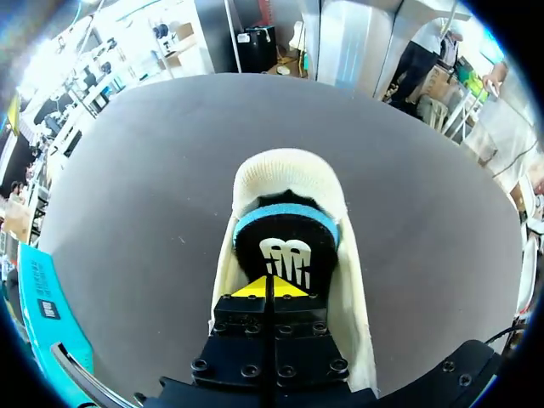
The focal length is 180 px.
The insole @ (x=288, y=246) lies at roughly 8.9 cm from the camera.
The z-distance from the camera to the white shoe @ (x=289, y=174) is 6.9 cm.
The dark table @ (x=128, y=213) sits 20.4 cm from the camera.
